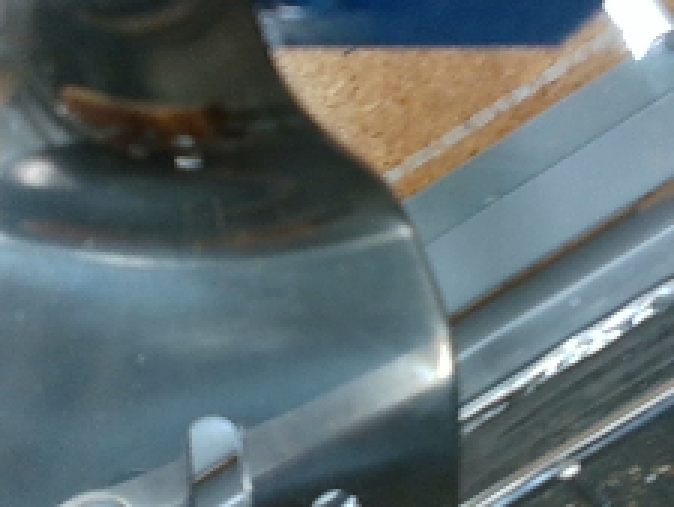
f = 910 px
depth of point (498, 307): 16.5 cm
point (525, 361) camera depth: 15.9 cm
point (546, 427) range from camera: 16.2 cm
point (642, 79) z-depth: 16.7 cm
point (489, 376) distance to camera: 16.0 cm
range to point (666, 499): 18.3 cm
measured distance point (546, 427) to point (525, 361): 1.3 cm
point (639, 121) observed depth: 16.6 cm
